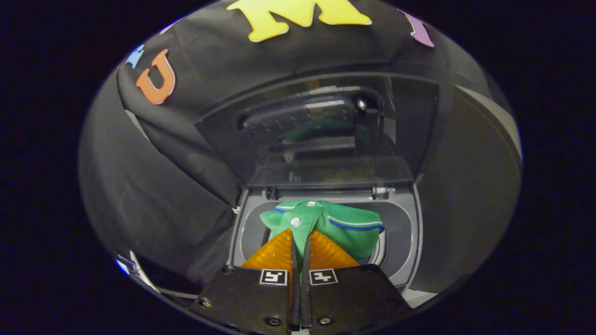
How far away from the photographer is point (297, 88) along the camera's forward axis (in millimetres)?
143

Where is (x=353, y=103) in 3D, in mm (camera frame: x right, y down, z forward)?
(59, -87, 151)

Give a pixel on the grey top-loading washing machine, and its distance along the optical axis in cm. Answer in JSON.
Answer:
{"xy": [405, 232], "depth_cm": 18.0}

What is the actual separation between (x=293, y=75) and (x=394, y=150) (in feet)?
1.252

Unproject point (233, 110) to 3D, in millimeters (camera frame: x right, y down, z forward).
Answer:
(-95, -91, 175)

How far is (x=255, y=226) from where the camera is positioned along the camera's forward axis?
28.8 centimetres

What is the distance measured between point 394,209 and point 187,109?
756 millimetres

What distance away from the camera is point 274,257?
9.0 cm

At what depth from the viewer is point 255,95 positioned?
15.5 cm

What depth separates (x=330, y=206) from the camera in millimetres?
157

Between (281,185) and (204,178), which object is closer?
(281,185)

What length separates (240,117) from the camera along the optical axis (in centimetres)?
18.3

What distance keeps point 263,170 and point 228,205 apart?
90.2cm

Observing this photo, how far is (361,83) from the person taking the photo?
0.129 meters

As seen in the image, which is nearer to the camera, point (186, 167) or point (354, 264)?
point (354, 264)

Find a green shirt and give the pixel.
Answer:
(340, 225)

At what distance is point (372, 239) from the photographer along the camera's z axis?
0.130m

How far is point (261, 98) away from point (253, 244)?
1.003ft

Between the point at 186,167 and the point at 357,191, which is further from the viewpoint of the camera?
the point at 186,167
